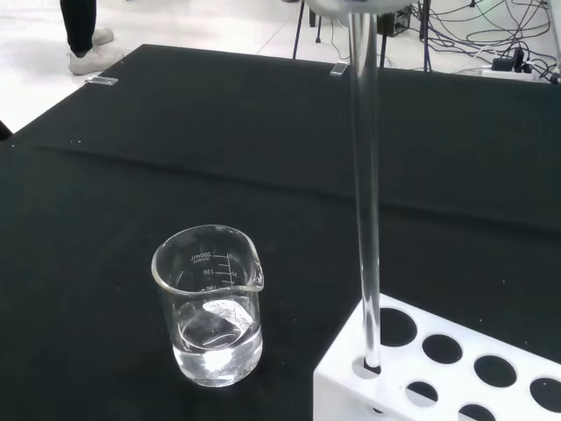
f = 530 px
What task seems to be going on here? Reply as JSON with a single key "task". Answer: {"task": "handling a clear rod at a holed rack, possibly to stir the liquid in a beaker"}
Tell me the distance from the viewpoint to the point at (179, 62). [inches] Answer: Around 33.4 inches.
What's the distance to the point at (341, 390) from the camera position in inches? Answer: Estimated at 11.1 inches.
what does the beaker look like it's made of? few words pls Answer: Clear glass, or similar transparent material
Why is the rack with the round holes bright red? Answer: The rack with the round holes is actually white, not red.
